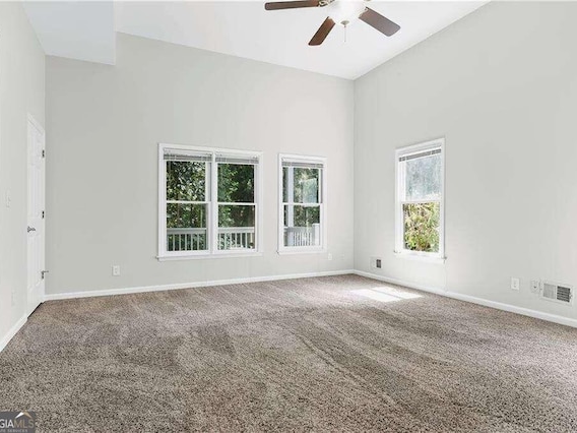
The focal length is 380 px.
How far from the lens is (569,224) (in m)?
3.57

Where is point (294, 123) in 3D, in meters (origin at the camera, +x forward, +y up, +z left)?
(6.21, 1.53, -0.09)

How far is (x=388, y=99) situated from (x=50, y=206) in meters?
4.94

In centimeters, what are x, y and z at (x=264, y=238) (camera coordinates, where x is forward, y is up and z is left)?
(596, -34, 37)

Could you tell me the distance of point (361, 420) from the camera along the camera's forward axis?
192cm

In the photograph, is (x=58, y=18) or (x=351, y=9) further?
(x=58, y=18)

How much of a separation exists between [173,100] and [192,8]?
1.29 meters

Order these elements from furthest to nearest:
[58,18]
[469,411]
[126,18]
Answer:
[126,18] → [58,18] → [469,411]

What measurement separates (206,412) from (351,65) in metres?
5.56

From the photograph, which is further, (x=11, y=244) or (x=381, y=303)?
(x=381, y=303)

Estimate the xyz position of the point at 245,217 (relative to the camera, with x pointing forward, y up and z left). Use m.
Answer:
(5.91, -0.01, 0.67)

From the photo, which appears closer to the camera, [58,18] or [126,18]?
[58,18]

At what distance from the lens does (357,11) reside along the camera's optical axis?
324cm

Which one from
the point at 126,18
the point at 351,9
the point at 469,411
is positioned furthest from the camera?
the point at 126,18

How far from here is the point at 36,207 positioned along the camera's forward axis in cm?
424

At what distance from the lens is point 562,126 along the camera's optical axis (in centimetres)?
361

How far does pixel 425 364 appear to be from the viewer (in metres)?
2.64

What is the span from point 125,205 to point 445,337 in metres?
4.14

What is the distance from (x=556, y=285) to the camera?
3677 millimetres

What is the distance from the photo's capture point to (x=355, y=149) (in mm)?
6659

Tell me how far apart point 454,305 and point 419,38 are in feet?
11.7

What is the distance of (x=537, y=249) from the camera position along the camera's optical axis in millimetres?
3839

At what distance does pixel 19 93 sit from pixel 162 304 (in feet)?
8.33
